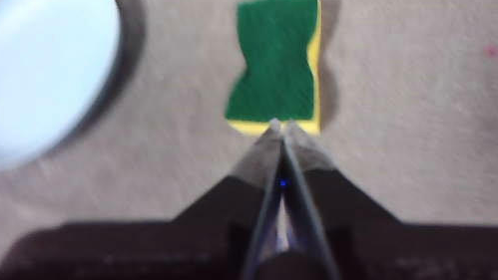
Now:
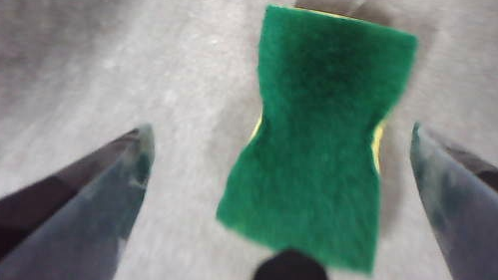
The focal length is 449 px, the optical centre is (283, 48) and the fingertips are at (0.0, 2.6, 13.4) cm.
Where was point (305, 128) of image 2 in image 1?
[265, 57]
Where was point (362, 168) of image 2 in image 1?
[300, 66]
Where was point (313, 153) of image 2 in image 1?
[272, 67]
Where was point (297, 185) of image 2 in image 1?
[266, 85]
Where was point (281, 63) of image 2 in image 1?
[248, 29]
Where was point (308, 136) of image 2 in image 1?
[268, 60]
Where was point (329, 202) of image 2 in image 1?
[284, 88]
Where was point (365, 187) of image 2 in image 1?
[303, 75]
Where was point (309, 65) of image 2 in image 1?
[262, 25]
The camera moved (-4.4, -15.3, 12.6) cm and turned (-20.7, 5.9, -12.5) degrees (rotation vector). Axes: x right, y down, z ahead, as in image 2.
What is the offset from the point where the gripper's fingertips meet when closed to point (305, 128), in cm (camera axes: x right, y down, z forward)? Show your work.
In image 1: (265, 57)
Lens distortion: small
Without the rotation = (265, 57) rotated by (20.7, -5.9, 12.5) degrees = (233, -121)
Disparity in y = -121 - 128 = -249 px
Pixels from centre = -121 - 48 = -169 px
Depth = (focal length * move down - pixels from centre * move ahead) / disparity = (449 * (-15.3) - (-169) * 12.6) / (-249) = (-6869.7 - (-2129.4)) / (-249) = -4740.3 / (-249) = 19.0 cm
Right of the camera = (x - centre x) * depth / focal length = (305 - 283) * 19.0 / 449 = 0.9 cm
Down from the camera = (y - centre y) * depth / focal length = (128 - 48) * 19.0 / 449 = 3.4 cm
From the fingertips = (right, down, depth) - fingertips = (0.9, 3.4, 19.0) - (0.0, 2.6, 13.4) = (0.9, 0.8, 5.6) cm
Between the fingers? no
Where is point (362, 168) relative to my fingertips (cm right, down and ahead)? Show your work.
In image 1: (300, 66)
Lens distortion: small
Without the rotation = (300, 66) rotated by (20.7, -5.9, 12.5) degrees = (267, -102)
Disparity in y = -102 - 168 = -270 px
Pixels from centre = -102 - 48 = -150 px
Depth = (focal length * move down - pixels from centre * move ahead) / disparity = (449 * (-15.3) - (-150) * 12.6) / (-270) = (-6869.7 - (-1890)) / (-270) = -4979.7 / (-270) = 18.4 cm
Right of the camera = (x - centre x) * depth / focal length = (362 - 283) * 18.4 / 449 = 3.2 cm
Down from the camera = (y - centre y) * depth / focal length = (168 - 48) * 18.4 / 449 = 4.9 cm
From the fingertips = (right, down, depth) - fingertips = (3.2, 4.9, 18.4) - (0.0, 2.6, 13.4) = (3.2, 2.3, 5.0) cm
Between the fingers? no
